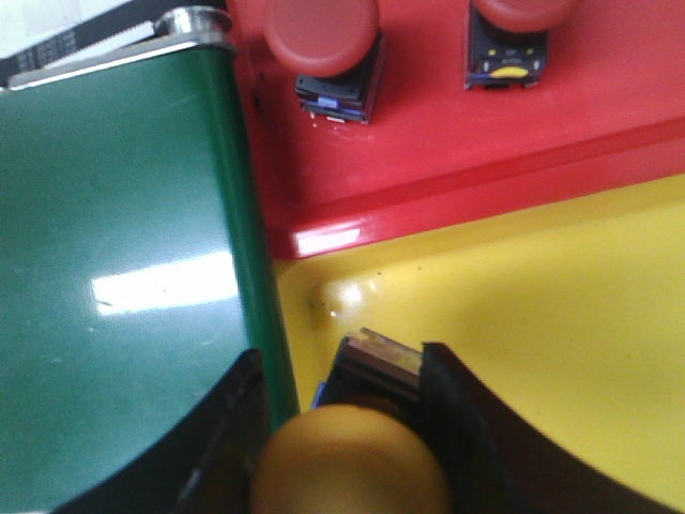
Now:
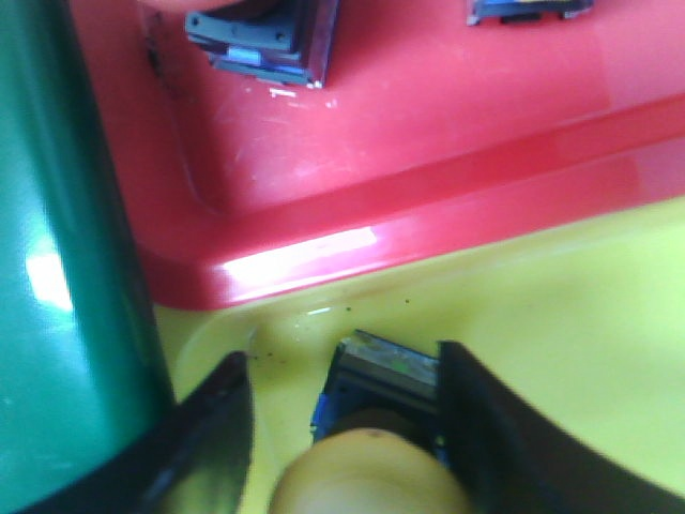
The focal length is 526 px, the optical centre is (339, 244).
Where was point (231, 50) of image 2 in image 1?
[320, 99]
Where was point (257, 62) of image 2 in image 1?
[335, 106]
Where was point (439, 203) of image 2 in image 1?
[442, 195]
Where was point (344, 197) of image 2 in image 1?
[379, 195]
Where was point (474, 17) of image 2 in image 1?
[467, 85]
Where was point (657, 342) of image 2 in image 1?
[586, 299]
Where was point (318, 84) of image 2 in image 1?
[367, 122]
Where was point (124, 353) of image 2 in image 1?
[259, 265]
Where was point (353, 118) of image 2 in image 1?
[387, 145]
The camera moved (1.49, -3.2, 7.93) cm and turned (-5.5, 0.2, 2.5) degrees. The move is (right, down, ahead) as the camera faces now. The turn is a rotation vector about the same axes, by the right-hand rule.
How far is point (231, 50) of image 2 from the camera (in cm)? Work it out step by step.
In image 1: (320, 99)
Lens distortion: small
Corrected for the turn = (320, 99) rotated by (5.5, -0.2, -2.5) degrees = (310, 44)
Disparity in x = 310 - 231 = 79 px
Pixels from centre = 310 - 339 = -29 px
Depth = (focal length * move right - pixels from centre * move ahead) / disparity = (526 * 1.49 - (-29) * 7.93) / 79 = (783.74 - (-229.97)) / 79 = 1013.71 / 79 = 12.8 cm
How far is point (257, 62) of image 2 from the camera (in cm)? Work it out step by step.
In image 1: (335, 106)
Lens distortion: small
Corrected for the turn = (335, 106) rotated by (5.5, -0.2, -2.5) degrees = (326, 51)
Disparity in x = 326 - 257 = 69 px
Pixels from centre = 326 - 339 = -13 px
Depth = (focal length * move right - pixels from centre * move ahead) / disparity = (526 * 1.49 - (-13) * 7.93) / 69 = (783.74 - (-103.09)) / 69 = 886.83 / 69 = 12.9 cm
